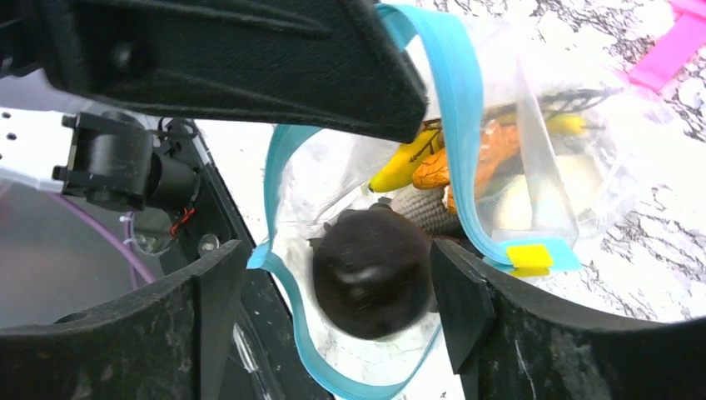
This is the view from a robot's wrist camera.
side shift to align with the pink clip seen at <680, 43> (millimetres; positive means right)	265
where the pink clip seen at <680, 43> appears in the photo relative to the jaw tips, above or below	above
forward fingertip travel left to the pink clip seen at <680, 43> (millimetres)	192
